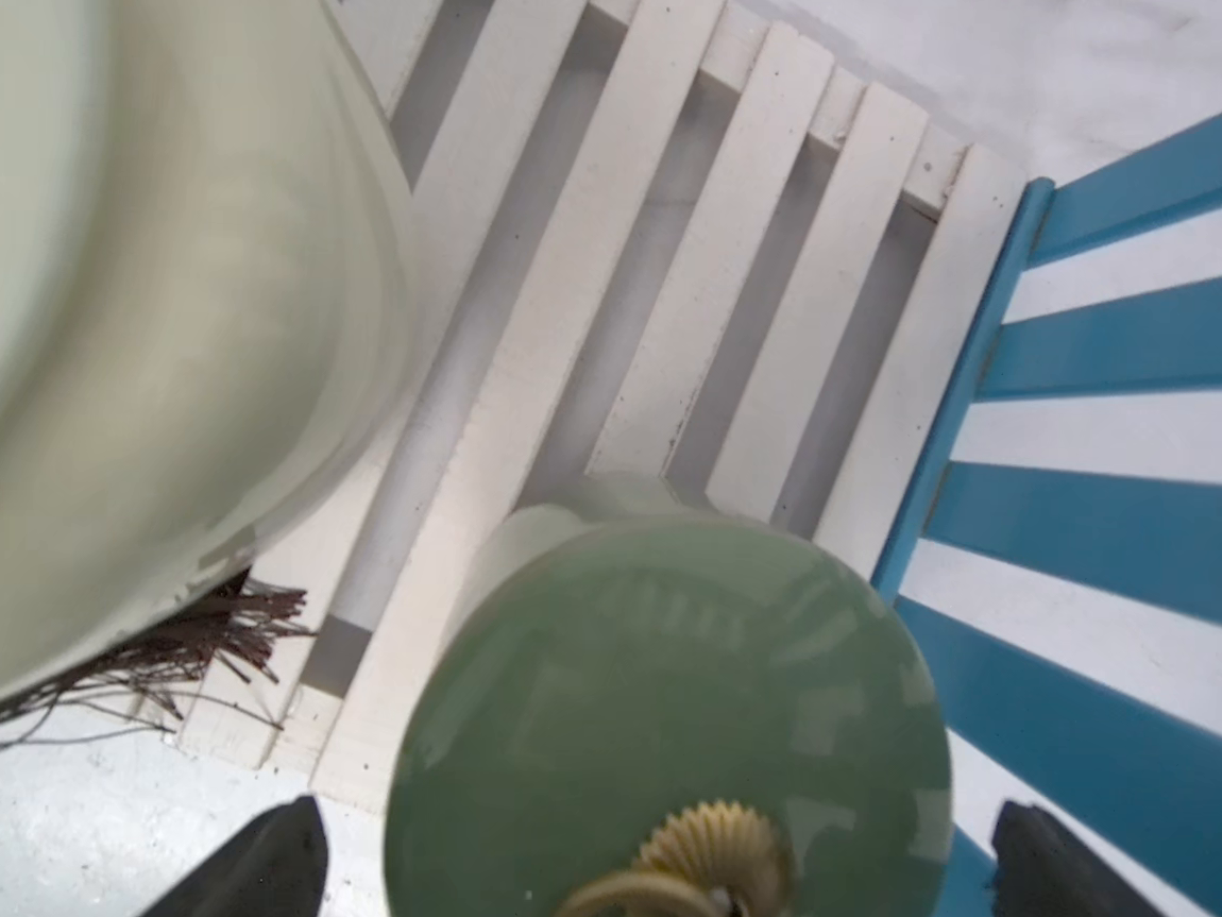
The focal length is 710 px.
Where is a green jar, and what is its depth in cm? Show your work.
Location: (674, 663)
Opposite edges: (395, 777), (949, 777)
Size in the image = 949 - 395 = 554 px
True size ≈ 7.1 cm
Depth = focal length * true size / size in the image = 710 * 7.1 / 554 = 9.1 cm
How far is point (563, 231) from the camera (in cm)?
17.8
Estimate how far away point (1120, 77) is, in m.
0.226
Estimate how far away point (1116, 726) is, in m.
0.114
